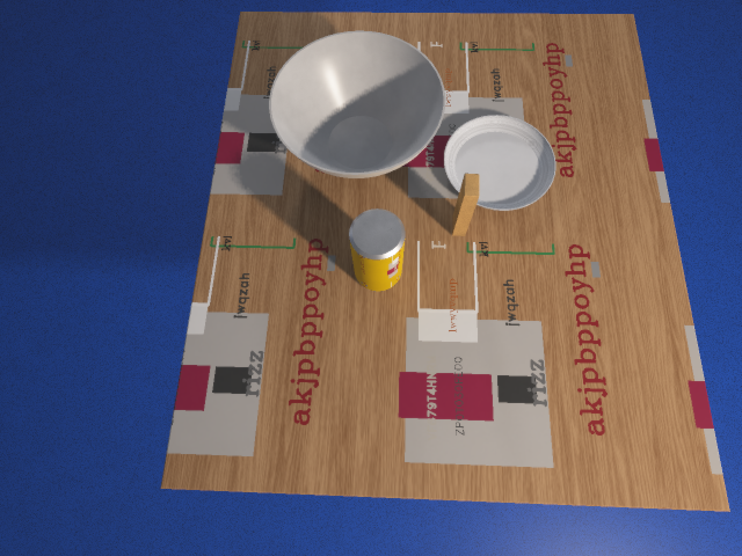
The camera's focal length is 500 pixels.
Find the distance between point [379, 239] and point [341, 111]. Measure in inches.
11.4 in
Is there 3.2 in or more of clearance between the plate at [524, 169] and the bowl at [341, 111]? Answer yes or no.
No
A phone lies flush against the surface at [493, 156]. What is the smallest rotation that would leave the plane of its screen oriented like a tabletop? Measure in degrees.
0°
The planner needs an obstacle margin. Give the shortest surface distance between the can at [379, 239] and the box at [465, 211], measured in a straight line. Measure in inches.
3.3 in
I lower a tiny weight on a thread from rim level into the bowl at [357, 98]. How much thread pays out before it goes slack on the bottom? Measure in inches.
3.8 in
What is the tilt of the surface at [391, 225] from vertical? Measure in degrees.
89°
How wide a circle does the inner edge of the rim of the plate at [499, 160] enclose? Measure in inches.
6.3 in
